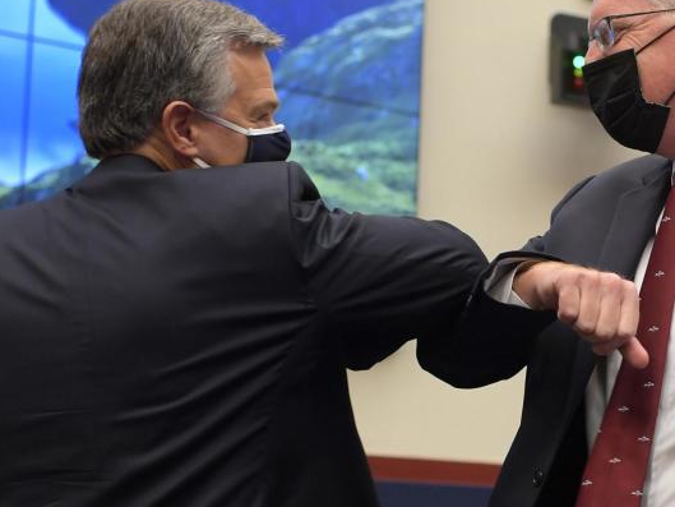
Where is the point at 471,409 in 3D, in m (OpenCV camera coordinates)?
(0.42, 0.49, 4.55)

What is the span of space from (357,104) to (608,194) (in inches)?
94.5

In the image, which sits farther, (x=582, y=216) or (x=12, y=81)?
(x=12, y=81)

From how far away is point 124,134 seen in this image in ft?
6.24

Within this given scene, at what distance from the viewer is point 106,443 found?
1684 mm

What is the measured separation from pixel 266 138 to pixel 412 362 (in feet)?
8.64

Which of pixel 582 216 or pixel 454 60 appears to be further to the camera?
pixel 454 60

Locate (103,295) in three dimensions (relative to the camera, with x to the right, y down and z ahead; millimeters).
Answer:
(-272, 49, 1723)

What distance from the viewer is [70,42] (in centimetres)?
415

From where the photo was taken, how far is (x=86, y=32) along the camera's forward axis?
4.19 m

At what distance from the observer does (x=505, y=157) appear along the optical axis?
15.6 feet

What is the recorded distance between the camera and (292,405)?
174cm

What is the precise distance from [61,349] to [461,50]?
10.6ft

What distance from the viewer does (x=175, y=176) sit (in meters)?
1.80

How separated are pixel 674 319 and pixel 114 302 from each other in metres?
0.70

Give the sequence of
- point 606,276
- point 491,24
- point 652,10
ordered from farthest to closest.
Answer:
point 491,24
point 652,10
point 606,276

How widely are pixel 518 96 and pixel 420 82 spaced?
401mm

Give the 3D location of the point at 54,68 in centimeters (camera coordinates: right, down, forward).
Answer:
(-78, -51, 411)

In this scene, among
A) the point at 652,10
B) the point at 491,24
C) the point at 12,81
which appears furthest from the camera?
the point at 491,24

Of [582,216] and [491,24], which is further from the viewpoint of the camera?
[491,24]

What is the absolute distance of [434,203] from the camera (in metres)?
4.62

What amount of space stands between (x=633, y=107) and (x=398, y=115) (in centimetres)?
254

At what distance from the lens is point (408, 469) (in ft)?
14.5
